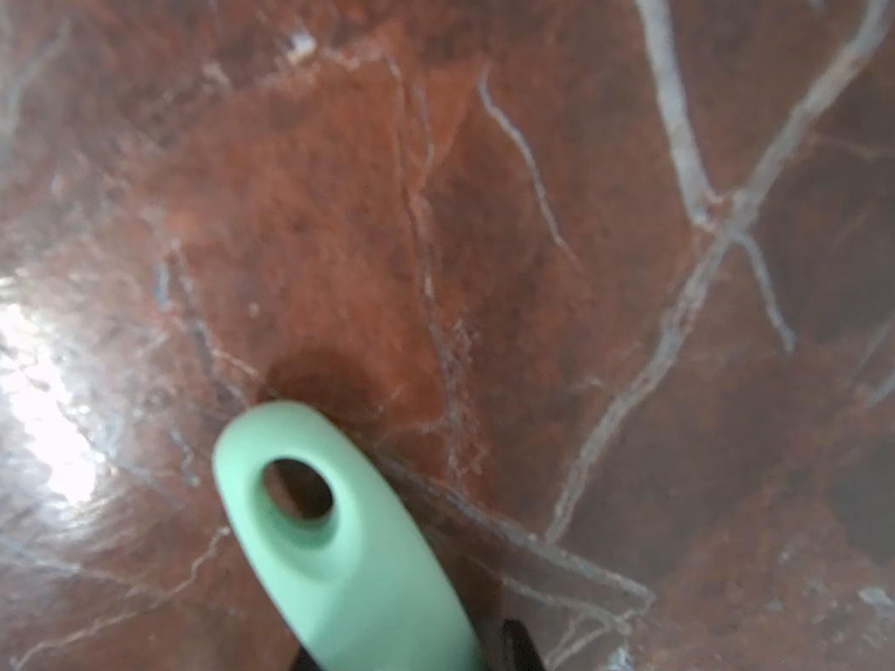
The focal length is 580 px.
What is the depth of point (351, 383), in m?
0.076
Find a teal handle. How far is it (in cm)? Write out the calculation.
Location: (352, 576)
Opposite edges: (316, 662), (447, 580)
Span in pixels = √((447 - 316)² + (662 - 580)²) = 155 px
True span ≈ 2.1 cm
Distance from the camera = focal length × true span / span in pixels = 580 × 2.1 / 155 = 7.9 cm
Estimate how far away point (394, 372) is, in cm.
7.6
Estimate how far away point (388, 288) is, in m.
0.071
